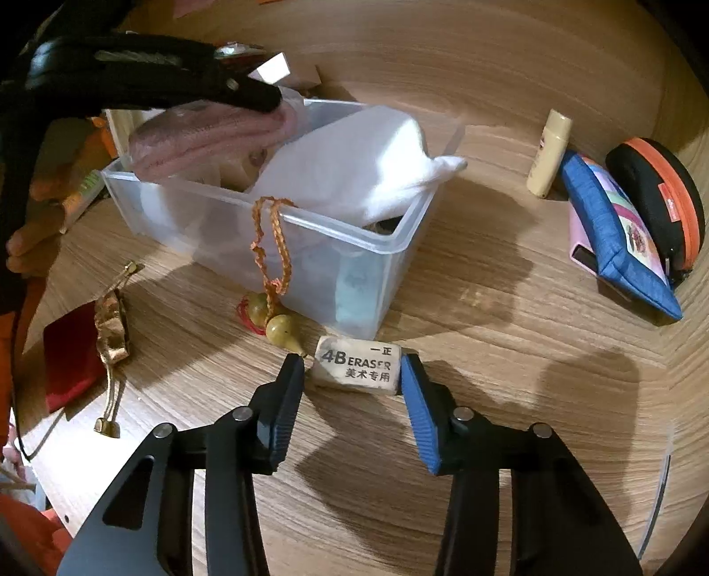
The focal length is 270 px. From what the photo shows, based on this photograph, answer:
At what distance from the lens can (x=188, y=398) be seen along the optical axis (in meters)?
0.119

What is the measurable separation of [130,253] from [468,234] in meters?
0.296

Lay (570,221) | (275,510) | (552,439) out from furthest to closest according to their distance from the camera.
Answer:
(570,221), (275,510), (552,439)

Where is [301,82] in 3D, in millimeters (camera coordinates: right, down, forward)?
(-57, -247, 245)

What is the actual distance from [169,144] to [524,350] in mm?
216

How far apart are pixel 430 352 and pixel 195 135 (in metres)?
0.162

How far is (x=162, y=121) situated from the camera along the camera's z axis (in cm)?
8.7

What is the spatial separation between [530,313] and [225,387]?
0.609 feet

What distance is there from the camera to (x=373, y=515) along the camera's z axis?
0.287ft

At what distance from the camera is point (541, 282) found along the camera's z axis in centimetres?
16.6

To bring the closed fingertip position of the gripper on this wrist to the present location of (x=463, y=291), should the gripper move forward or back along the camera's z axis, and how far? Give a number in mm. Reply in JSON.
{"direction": "forward", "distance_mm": 32}

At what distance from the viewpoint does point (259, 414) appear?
7.7 centimetres

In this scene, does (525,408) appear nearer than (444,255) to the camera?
Yes

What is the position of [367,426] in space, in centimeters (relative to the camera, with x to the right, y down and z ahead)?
(0.8, 5.9, 11.4)

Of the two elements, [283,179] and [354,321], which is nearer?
[283,179]

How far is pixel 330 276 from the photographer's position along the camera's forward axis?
108 mm

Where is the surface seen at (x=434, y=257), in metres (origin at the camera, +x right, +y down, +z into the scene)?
(0.057, -0.025, 0.180)

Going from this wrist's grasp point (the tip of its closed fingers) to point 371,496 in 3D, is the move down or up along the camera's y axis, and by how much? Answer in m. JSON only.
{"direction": "down", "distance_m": 0.049}

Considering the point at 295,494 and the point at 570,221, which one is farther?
the point at 570,221

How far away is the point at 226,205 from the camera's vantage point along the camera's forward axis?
10.0cm

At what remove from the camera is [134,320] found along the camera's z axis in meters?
0.148

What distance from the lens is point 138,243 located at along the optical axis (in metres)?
0.198

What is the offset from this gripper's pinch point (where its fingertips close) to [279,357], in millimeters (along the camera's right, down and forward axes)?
(-38, -4, 6)

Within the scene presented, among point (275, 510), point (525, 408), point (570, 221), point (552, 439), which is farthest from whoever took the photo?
point (570, 221)

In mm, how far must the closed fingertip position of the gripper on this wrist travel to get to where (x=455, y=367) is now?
53

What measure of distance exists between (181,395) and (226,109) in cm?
15.1

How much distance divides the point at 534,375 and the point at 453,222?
0.436ft
